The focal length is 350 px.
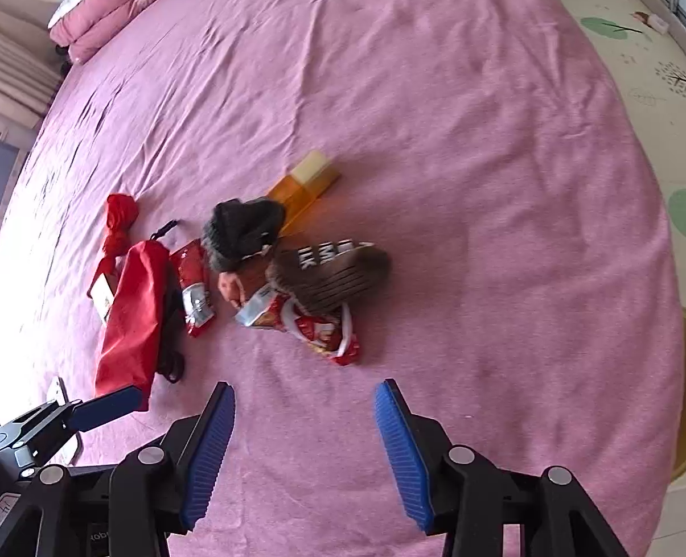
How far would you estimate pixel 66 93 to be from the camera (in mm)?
1113

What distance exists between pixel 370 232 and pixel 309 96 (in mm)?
203

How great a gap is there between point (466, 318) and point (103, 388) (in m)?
0.380

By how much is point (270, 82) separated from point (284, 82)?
27mm

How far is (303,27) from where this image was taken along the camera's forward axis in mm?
427

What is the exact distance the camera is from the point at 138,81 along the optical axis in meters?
0.641

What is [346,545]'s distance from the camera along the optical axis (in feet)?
0.739

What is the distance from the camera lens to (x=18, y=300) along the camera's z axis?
64.5 centimetres

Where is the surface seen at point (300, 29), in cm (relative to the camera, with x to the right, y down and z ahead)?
(-5.1, -37.7, 42.7)

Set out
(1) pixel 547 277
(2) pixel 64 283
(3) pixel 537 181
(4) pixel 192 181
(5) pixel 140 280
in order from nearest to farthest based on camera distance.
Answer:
(1) pixel 547 277, (3) pixel 537 181, (5) pixel 140 280, (4) pixel 192 181, (2) pixel 64 283

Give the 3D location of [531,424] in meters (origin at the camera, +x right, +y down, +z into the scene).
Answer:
(0.142, 0.103, 0.214)

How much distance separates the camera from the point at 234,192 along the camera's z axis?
1.254ft

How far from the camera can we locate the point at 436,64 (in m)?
0.326

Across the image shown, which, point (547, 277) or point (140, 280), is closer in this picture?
point (547, 277)

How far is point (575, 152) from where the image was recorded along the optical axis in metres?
0.254

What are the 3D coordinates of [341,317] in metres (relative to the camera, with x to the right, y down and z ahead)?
(-0.001, 0.031, 0.276)

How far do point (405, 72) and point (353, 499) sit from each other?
1.379 feet

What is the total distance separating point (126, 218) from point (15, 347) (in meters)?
0.611

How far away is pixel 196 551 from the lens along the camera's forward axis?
270 mm

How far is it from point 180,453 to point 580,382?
10.19 inches

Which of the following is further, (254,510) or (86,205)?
(86,205)

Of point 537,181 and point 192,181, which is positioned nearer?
point 537,181

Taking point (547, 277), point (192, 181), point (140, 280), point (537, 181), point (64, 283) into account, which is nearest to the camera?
point (547, 277)
